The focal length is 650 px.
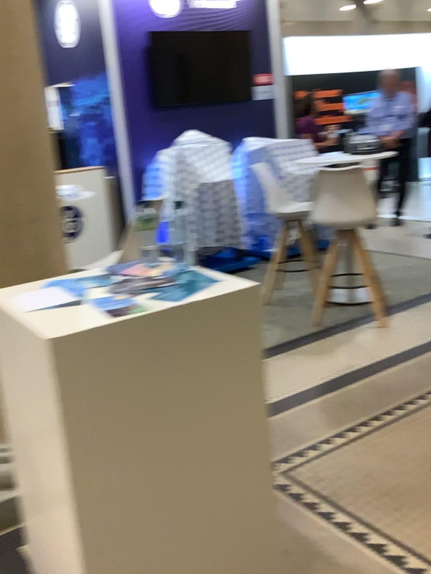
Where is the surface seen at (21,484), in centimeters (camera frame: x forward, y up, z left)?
(213, -63, 62)

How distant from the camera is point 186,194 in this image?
201cm

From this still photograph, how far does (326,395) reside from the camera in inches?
135

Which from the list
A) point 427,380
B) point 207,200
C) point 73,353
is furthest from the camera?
point 427,380

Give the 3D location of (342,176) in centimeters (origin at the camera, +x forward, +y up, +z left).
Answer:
(425, 72, -83)

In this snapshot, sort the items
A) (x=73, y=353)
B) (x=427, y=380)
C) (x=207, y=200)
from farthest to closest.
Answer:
(x=427, y=380) → (x=207, y=200) → (x=73, y=353)

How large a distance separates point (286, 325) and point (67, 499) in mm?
2964

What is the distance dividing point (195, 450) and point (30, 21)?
1.63m

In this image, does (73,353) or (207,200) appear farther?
(207,200)

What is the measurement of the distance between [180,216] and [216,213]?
0.38 feet

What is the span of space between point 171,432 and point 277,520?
891 millimetres

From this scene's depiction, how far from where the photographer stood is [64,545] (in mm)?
1916

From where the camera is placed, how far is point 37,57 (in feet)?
7.74

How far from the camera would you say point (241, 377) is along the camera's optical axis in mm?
1806

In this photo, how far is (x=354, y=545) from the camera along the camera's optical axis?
7.46ft

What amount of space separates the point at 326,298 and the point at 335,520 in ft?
7.85

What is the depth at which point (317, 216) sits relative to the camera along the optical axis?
14.1 ft

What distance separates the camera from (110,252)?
269 centimetres

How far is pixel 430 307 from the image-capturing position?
4.58 meters

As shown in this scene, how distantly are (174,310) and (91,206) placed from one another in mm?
1067

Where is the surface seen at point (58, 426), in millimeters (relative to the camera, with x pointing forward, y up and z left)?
(1630, -342, 386)
